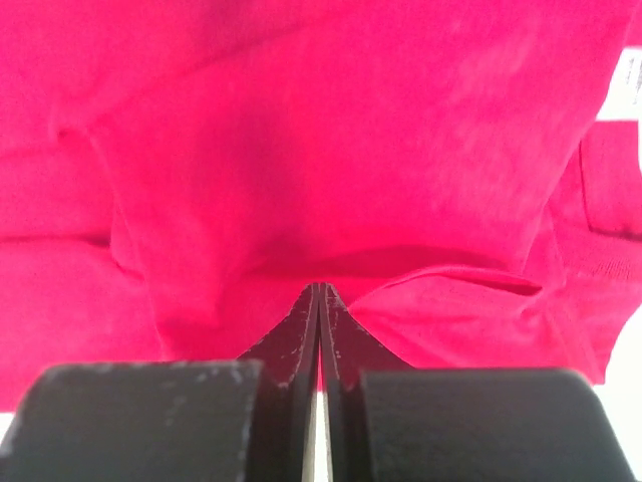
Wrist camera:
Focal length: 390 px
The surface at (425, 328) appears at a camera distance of 0.191 meters.
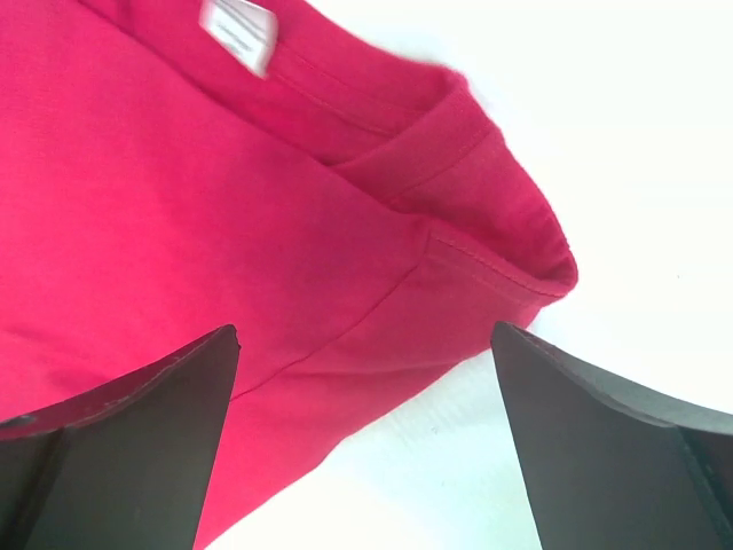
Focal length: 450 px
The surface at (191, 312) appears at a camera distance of 0.208 meters.
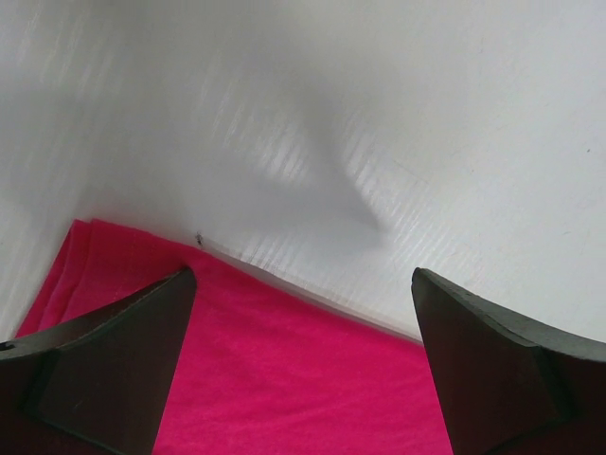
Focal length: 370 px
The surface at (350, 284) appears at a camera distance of 0.175 meters.
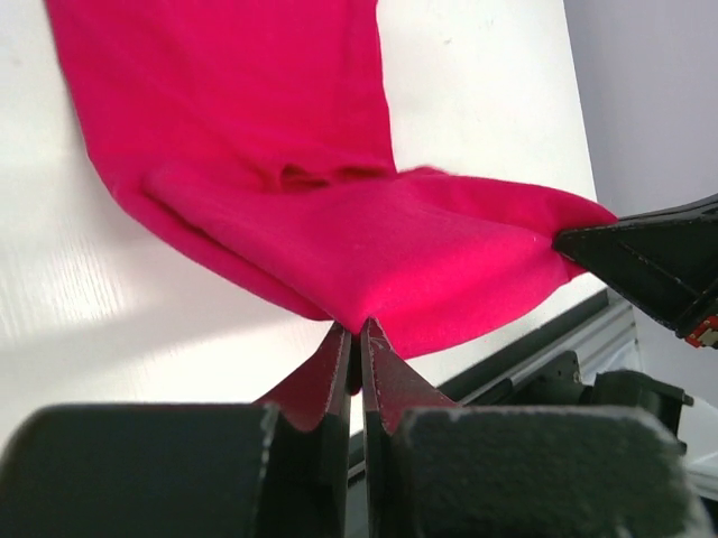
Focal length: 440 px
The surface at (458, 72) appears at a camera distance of 0.472 meters.
